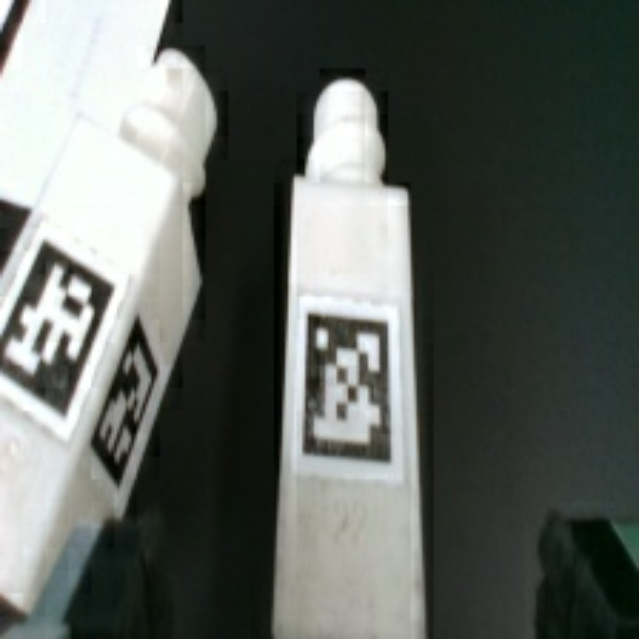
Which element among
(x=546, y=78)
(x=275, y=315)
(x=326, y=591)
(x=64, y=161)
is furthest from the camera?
(x=546, y=78)

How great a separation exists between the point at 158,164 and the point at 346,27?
3.55 inches

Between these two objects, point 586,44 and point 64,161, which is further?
point 586,44

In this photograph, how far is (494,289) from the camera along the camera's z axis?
14.9 cm

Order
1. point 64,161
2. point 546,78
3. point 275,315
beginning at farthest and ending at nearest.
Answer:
point 546,78 → point 275,315 → point 64,161

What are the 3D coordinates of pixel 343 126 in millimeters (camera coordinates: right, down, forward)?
(6, -30, 128)

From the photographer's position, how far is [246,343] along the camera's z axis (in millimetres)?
137

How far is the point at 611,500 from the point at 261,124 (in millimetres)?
130

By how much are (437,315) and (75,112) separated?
0.423 feet

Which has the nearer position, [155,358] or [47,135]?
[155,358]

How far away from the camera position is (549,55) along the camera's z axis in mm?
181

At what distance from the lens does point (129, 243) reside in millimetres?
109

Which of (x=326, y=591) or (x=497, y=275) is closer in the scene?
(x=326, y=591)

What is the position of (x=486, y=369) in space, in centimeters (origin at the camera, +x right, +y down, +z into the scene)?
(5.1, 1.0, 14.1)

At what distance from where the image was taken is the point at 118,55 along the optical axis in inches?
6.45

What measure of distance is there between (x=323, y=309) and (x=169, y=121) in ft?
0.182

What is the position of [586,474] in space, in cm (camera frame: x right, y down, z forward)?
(7.8, 2.7, 13.4)

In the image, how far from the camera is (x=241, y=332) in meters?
0.138

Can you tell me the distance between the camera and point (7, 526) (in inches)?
3.54

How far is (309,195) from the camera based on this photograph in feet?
0.382

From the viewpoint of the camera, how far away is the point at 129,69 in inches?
6.41

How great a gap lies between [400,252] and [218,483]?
61 millimetres

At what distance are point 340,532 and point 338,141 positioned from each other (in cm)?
6.2
